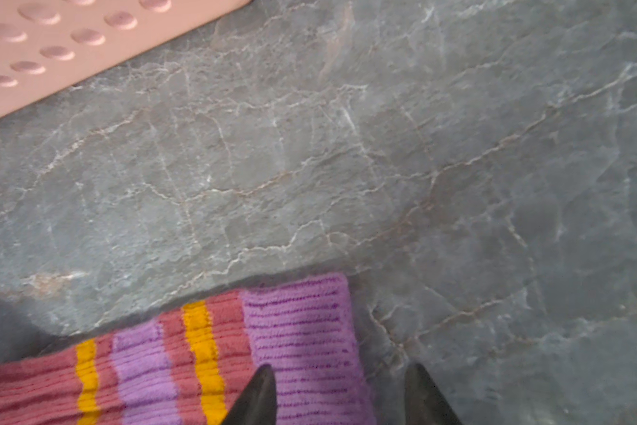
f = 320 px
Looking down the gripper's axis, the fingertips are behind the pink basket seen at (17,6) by 0.048 meters.
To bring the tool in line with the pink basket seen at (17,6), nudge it left.
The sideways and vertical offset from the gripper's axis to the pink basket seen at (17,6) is 0.098 meters left and 0.093 meters up.
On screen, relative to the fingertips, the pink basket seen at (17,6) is higher.
